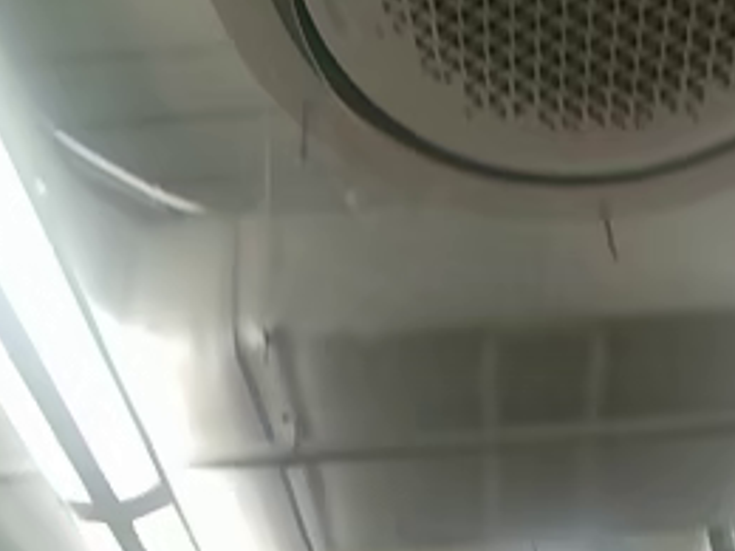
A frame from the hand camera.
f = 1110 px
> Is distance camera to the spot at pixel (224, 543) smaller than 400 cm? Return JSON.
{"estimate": true}
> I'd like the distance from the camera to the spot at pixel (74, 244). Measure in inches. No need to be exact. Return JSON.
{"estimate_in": 93}
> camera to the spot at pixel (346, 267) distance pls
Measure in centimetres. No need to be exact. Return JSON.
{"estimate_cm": 237}
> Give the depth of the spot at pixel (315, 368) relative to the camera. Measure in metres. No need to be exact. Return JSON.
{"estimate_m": 2.35}
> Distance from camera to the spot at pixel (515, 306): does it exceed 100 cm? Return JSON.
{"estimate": true}
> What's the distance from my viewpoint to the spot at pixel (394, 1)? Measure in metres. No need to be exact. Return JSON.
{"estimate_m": 1.44}
